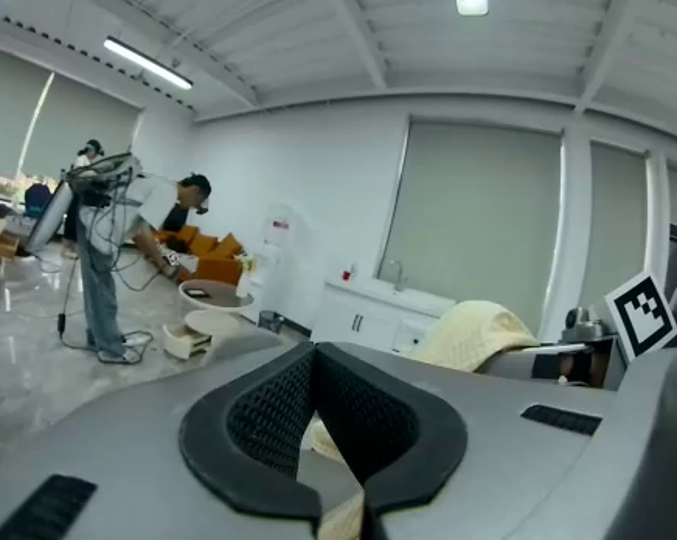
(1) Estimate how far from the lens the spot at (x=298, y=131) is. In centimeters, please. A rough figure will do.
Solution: About 259 centimeters.
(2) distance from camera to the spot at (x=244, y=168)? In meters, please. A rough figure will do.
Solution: The camera is 2.95 meters from the spot at (x=244, y=168).
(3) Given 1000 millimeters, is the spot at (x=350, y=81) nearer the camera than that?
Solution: Nope.
